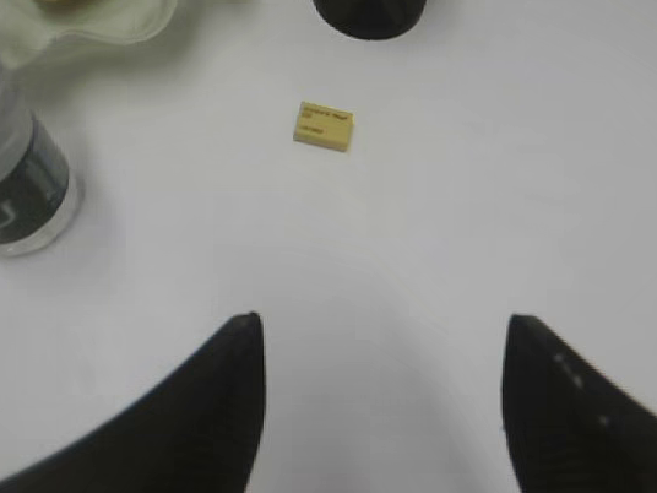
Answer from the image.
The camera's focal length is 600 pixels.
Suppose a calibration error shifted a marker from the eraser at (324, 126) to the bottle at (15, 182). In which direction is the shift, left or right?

Left

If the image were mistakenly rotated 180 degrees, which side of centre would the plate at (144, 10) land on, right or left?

Right

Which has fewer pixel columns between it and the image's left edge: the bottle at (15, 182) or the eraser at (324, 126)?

The bottle

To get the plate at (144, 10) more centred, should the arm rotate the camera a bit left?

Yes

